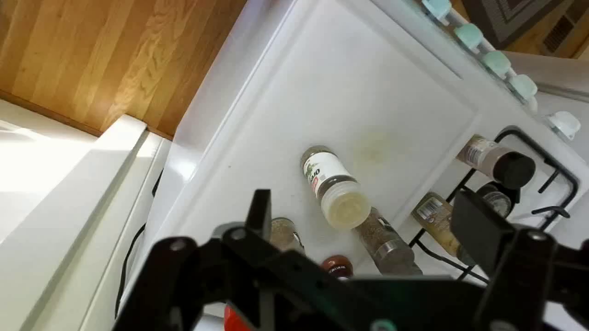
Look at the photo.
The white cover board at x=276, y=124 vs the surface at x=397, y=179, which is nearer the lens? The white cover board at x=276, y=124
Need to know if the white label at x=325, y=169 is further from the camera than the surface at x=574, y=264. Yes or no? Yes
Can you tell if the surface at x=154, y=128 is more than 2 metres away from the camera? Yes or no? No
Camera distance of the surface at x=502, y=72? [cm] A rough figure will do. 51 centimetres
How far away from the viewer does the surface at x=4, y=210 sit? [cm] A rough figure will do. 75 centimetres
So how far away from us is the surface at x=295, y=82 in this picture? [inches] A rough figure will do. 15 inches
